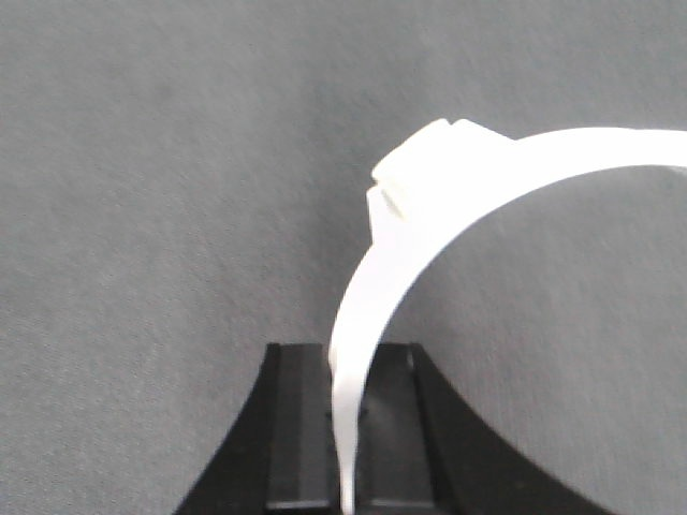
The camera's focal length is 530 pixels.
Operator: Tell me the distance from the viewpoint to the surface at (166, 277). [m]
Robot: 0.259 meters
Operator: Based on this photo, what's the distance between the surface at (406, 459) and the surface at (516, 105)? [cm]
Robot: 22.1 centimeters
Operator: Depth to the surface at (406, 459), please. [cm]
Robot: 8.6 centimeters
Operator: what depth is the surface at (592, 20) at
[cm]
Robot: 27.4 centimeters
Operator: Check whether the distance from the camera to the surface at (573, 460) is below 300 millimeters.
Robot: yep
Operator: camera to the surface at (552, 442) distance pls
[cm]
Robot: 23.0 centimeters
